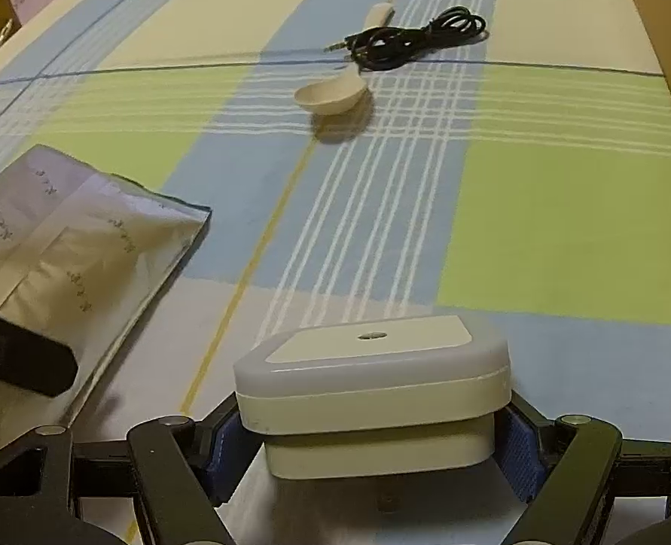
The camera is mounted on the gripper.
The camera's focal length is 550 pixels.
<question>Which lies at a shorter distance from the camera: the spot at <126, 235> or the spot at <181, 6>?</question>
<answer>the spot at <126, 235></answer>
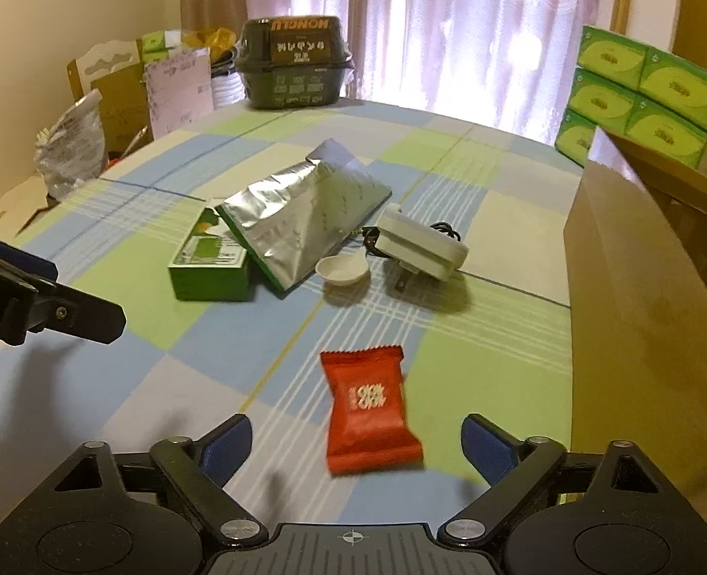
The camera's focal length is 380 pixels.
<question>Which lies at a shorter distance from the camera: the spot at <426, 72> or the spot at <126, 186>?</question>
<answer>the spot at <126, 186></answer>
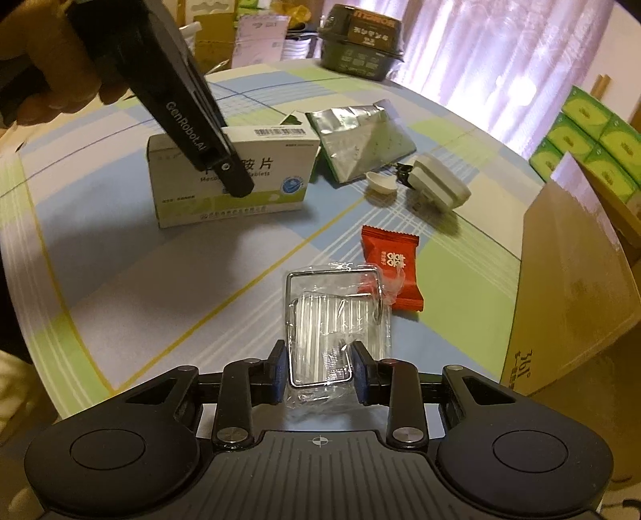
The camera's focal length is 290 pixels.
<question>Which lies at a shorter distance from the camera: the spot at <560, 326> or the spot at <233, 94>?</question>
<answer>the spot at <560, 326></answer>
